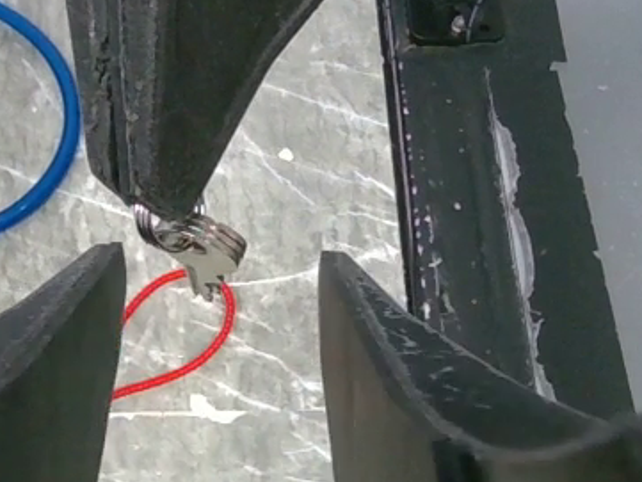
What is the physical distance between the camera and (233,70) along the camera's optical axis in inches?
4.33

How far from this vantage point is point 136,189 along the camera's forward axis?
0.106 metres

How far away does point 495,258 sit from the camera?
509 millimetres

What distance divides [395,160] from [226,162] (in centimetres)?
11.7

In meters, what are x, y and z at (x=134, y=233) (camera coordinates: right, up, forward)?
(-0.123, 0.005, 0.498)

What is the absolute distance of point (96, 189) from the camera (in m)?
0.507

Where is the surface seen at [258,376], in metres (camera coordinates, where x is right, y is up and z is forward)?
(-0.039, -0.081, 0.471)

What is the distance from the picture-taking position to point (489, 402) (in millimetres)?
81

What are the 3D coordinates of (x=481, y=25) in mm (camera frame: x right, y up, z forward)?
(117, 160, 569)

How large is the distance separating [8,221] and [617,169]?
0.410 metres

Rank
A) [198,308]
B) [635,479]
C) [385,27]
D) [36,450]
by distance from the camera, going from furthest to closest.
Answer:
[385,27] > [198,308] > [36,450] > [635,479]

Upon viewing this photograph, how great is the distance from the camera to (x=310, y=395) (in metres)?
0.470

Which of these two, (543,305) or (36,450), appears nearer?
(36,450)

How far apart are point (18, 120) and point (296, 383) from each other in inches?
10.46

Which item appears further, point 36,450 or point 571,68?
point 571,68

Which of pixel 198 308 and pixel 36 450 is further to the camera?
pixel 198 308

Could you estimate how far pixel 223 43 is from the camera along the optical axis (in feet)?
0.347

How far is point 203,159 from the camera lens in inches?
4.34

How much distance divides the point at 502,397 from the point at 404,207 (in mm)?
441

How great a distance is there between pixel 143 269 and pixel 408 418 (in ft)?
1.420

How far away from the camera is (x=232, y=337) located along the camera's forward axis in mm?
478

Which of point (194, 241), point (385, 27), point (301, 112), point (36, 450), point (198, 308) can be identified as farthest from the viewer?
point (385, 27)

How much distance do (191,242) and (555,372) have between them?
0.403 meters
